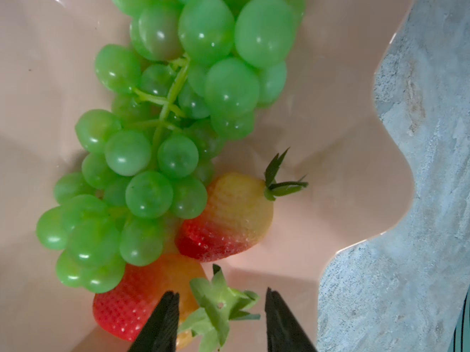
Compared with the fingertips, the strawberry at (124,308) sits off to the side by 4.2cm to the left.
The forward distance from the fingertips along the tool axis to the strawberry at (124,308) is 0.7cm.
